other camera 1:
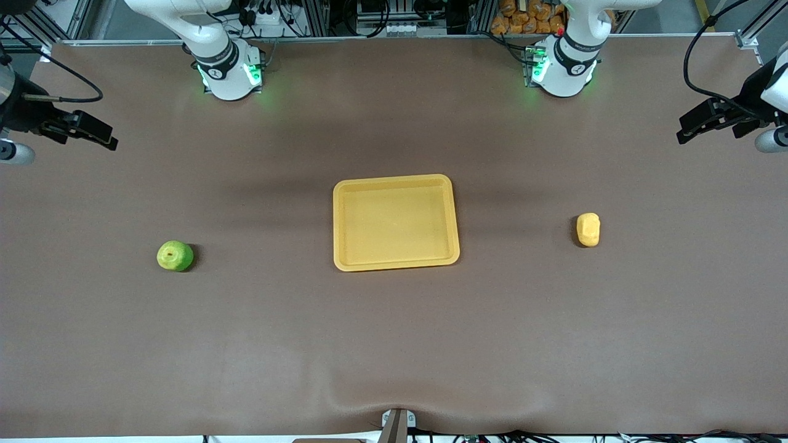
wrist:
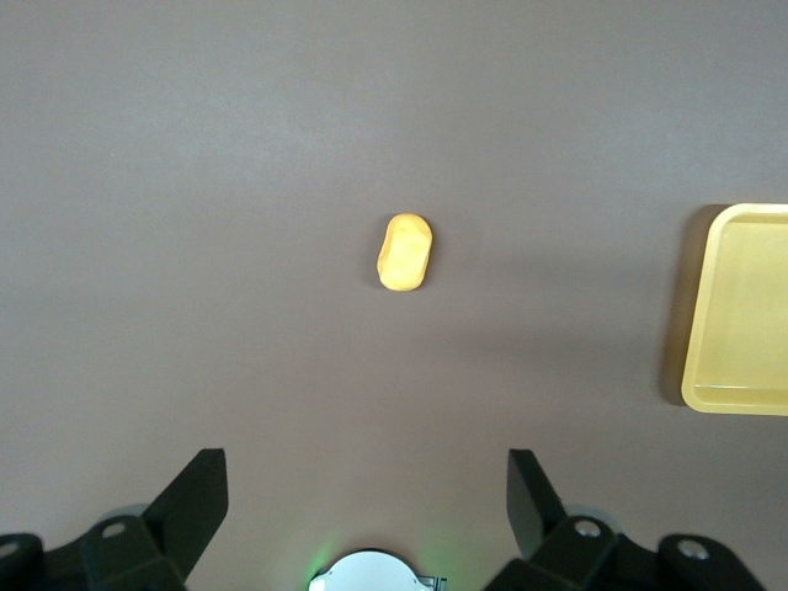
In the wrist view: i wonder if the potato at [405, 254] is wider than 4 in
No

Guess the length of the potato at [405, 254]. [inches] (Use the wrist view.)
Measured along its longest side, the potato at [405, 254] is about 3.7 in.

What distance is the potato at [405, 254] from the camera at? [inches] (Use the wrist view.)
The depth of the potato at [405, 254] is 22.2 in.

